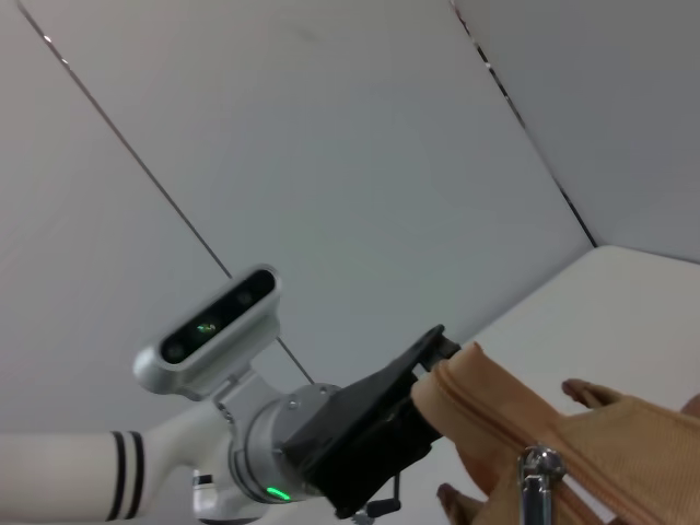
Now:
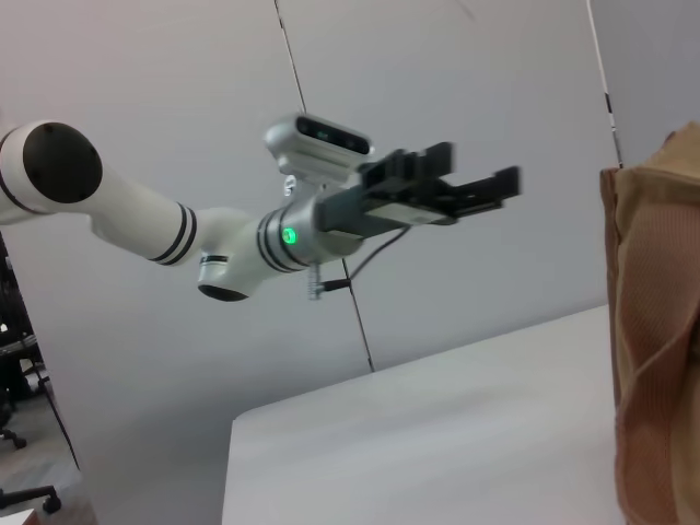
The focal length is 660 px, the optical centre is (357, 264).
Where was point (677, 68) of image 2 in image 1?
[538, 26]
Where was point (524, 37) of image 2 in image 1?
[369, 32]
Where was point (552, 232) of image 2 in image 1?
[472, 220]
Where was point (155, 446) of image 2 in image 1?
out of view
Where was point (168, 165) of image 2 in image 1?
[49, 314]
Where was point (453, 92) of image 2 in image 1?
[316, 120]
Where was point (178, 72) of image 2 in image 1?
[16, 217]
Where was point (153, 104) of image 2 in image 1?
[5, 260]
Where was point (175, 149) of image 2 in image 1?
[49, 295]
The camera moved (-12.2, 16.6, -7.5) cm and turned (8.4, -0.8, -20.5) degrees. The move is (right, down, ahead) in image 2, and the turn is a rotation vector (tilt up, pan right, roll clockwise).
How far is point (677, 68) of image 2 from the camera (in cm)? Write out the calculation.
In image 1: (538, 26)
Lens distortion: small
Without the rotation = (538, 26) rotated by (-8.4, 0.8, 20.5) degrees = (595, 204)
Parallax in y = 204 - 68 = 136 px
Pixels from centre = 204 - 264 = -60 px
Depth = (focal length · move down - pixels from centre · move ahead) / parallax = (660 · 16.6 - (-60) · (-7.5)) / 136 = (10956 - 450) / 136 = 10506 / 136 = 77.2 cm
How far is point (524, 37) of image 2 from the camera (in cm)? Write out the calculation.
In image 1: (369, 32)
Lens distortion: small
Without the rotation = (369, 32) rotated by (-8.4, 0.8, 20.5) degrees = (438, 153)
Parallax in y = 153 - 37 = 116 px
Pixels from centre = 153 - 264 = -111 px
Depth = (focal length · move down - pixels from centre · move ahead) / parallax = (660 · 16.6 - (-111) · (-7.5)) / 116 = (10956 - 832.5) / 116 = 10123.5 / 116 = 87.3 cm
